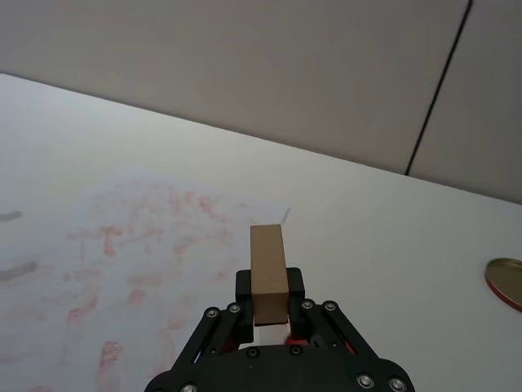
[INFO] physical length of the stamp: 0.050 m.
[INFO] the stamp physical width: 0.017 m.
